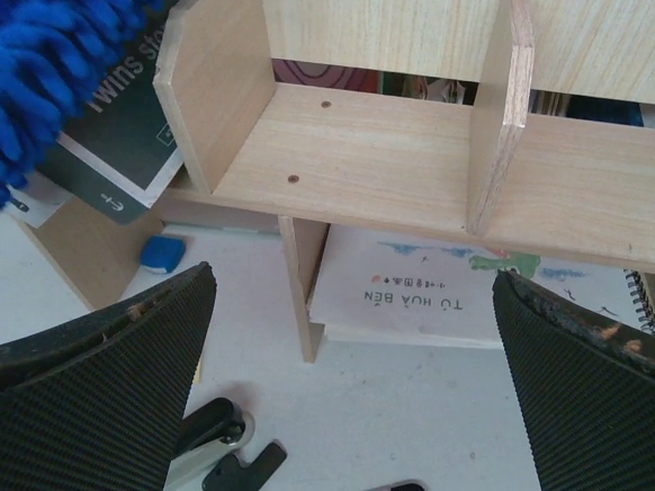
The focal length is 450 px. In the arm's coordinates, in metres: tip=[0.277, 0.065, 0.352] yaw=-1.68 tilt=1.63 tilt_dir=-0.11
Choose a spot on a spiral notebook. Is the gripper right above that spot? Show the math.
Spiral notebook: pixel (386, 287)
Going straight down, the gripper lands at: (354, 393)
Offset right in the image: about 0.026 m
Offset up in the image: about 0.139 m
Image right, in the arm's axes = (cos(yaw), sin(yaw)) = (cos(-1.68), sin(-1.68)) = (-0.109, -0.994)
Image up, in the arm's axes = (-sin(yaw), cos(yaw)) = (0.994, -0.109)
Move = offset right * image right + offset up * image up = 0.026 * (-0.109, -0.994) + 0.139 * (0.994, -0.109) = (0.135, -0.041) m
New position = tip + move = (0.277, 0.065) + (0.135, -0.041) = (0.412, 0.024) m
Length of the move = sqrt(0.135^2 + (-0.041)^2) = 0.141 m
Lined up (within 0.02 m)? 0.141 >= 0.02, so no
